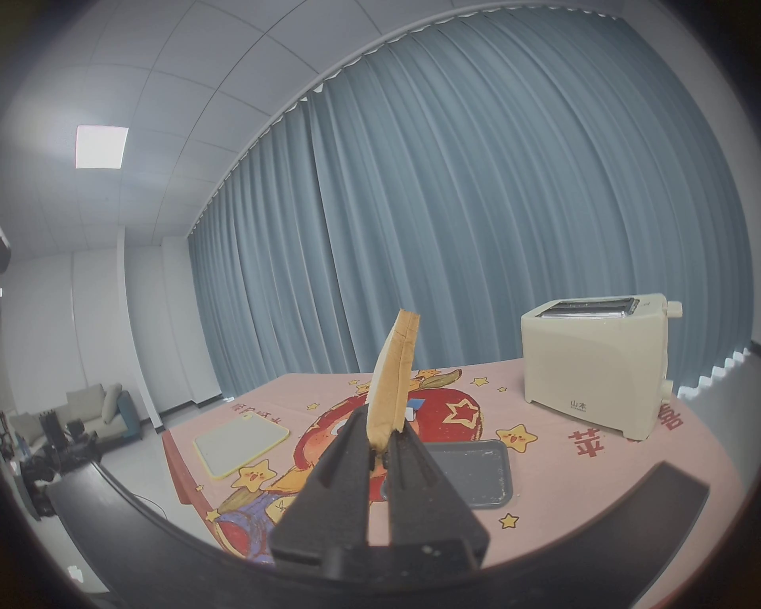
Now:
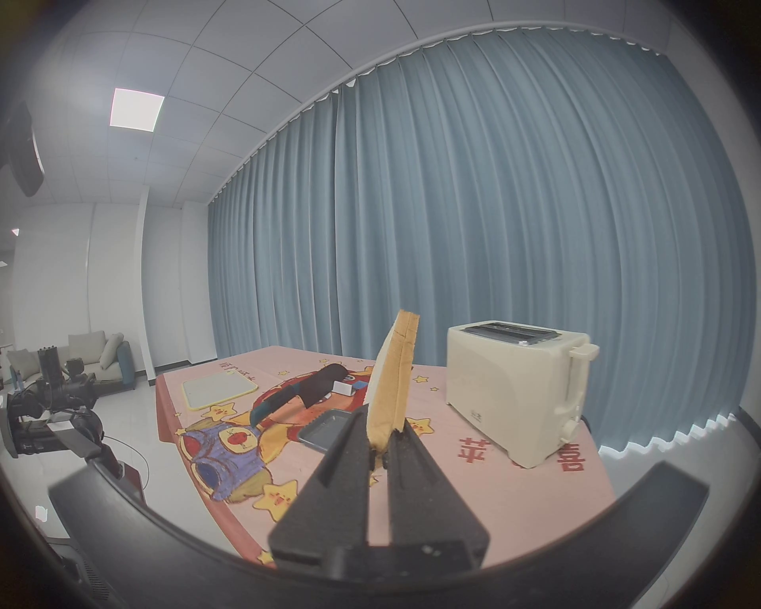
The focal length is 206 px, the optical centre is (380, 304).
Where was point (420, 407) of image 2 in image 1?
[503, 413]
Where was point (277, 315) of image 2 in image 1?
[279, 339]
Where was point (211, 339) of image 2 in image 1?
[212, 374]
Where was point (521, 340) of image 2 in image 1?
[616, 313]
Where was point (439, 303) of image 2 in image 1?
[456, 297]
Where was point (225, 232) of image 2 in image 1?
[210, 262]
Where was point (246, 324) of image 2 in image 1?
[247, 354]
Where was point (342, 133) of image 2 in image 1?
[320, 138]
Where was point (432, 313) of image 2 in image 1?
[450, 308]
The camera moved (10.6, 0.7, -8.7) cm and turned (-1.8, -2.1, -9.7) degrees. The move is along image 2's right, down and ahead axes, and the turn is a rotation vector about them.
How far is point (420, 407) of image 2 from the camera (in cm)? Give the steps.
In image 1: (503, 413)
Lens distortion: too large to triangulate
Depth by eye ≈ 38.4 cm
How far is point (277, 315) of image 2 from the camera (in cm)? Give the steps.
In image 1: (279, 339)
Lens distortion: small
Corrected for the turn = (279, 339) rotated by (1.8, 2.1, 9.7) degrees = (285, 315)
Parallax in x = 285 − 277 = 8 px, too small to triangulate
Depth by eye ≈ 181.3 cm
